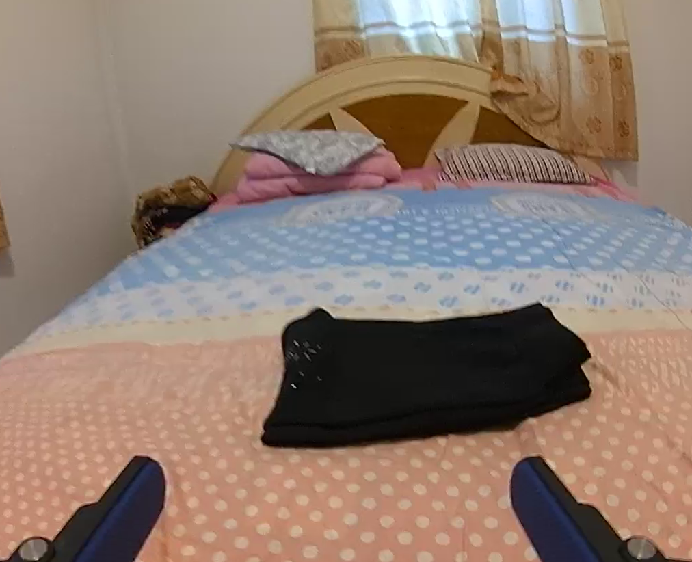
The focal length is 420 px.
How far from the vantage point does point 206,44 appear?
1737 millimetres

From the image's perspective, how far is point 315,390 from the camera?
1.161 feet

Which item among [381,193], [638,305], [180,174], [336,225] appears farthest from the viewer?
[180,174]

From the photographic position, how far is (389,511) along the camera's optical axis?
0.826 feet

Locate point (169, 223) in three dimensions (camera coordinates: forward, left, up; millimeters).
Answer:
(1671, 744, 260)

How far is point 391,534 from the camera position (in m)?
0.233

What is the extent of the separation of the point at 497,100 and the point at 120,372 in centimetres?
175.6

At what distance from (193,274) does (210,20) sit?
1.618m

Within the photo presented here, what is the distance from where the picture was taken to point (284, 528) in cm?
24.3

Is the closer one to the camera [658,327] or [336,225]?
[658,327]

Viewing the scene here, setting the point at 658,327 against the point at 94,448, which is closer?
the point at 94,448

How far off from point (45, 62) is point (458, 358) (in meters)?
1.986

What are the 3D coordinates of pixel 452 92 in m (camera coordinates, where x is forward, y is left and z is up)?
(1.665, -0.458, 0.831)

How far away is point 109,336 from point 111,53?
6.517 feet

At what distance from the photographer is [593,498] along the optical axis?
0.733 ft

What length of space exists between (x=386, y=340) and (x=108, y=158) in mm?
1976

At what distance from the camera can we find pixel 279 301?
1.965 ft

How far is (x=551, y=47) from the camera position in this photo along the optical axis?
5.013 feet

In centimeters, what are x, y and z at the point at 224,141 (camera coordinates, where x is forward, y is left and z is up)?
(188.7, 57.0, 68.1)

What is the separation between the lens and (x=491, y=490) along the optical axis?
0.258 m

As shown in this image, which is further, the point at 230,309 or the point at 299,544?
the point at 230,309

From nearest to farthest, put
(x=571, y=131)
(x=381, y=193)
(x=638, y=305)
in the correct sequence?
(x=638, y=305)
(x=381, y=193)
(x=571, y=131)

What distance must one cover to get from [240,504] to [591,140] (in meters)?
1.978
